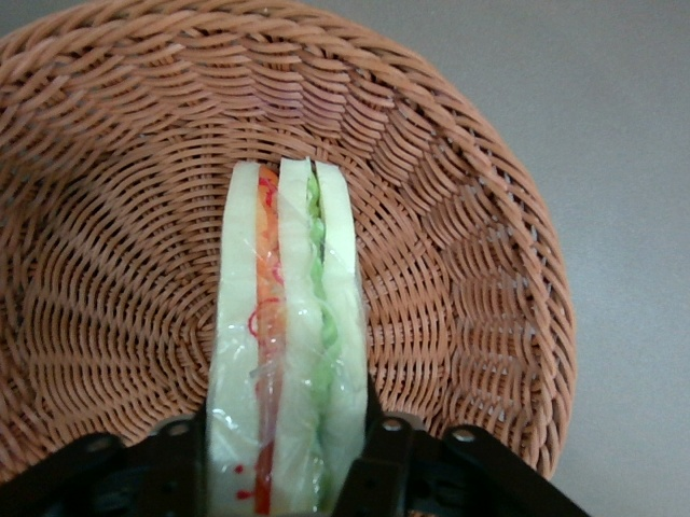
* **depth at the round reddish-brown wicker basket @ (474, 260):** 19.2 cm.
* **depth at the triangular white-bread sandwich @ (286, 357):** 13.4 cm.
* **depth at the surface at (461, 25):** 20.4 cm.
